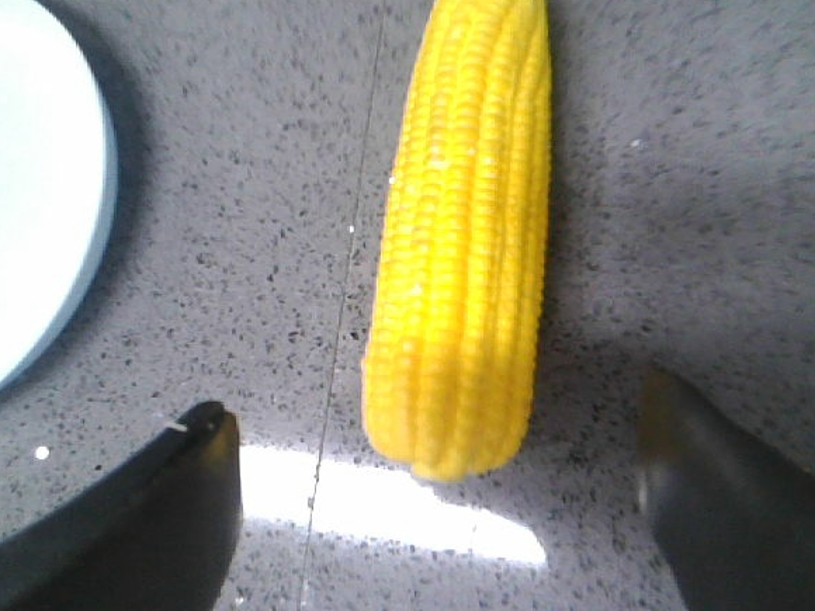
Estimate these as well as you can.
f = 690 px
Prompt: What move do the gripper fingers need, in their own frame, to reach the corn at (461, 217) in cm? Roughly is fine. Write numbers in words.
Response: One centimetre to the right, one centimetre up and nine centimetres forward

Prompt: What move in the gripper's own frame would carry the fingertips to the plate at (41, 177) in cm? Roughly is fine. Write numbers in words.
Response: Sixteen centimetres to the left, zero centimetres up and seventeen centimetres forward

